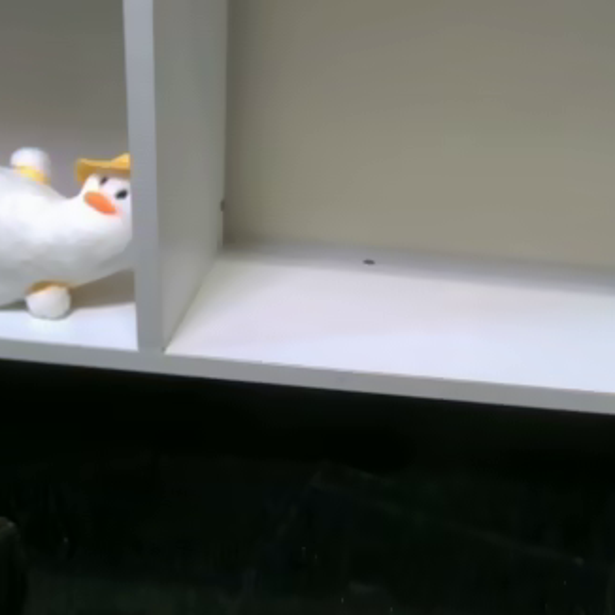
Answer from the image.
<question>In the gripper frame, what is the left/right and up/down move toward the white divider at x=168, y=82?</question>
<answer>It's 7.4cm left and 4.6cm up.</answer>
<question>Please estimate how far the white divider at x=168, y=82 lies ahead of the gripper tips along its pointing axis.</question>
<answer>23.3cm or so.</answer>
